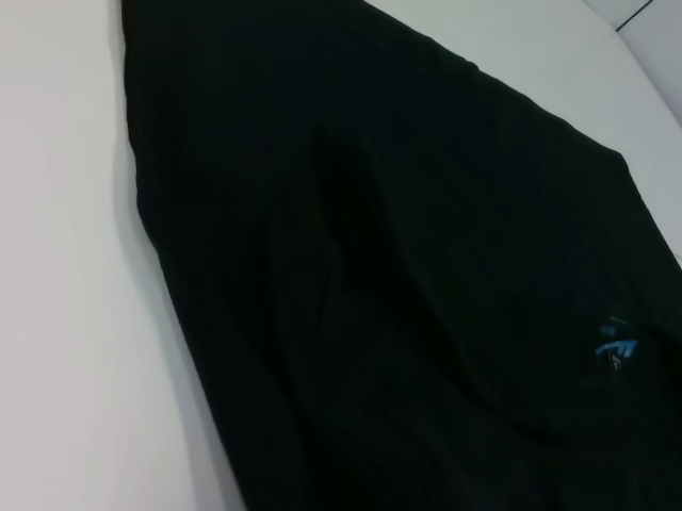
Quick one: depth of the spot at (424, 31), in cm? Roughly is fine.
51 centimeters
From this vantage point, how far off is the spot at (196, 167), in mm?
259 millimeters
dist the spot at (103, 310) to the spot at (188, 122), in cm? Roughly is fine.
10 centimeters
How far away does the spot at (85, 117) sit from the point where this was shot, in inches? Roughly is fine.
9 inches
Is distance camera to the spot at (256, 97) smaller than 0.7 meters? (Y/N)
Y
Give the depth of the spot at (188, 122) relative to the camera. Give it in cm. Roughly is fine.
27 centimeters
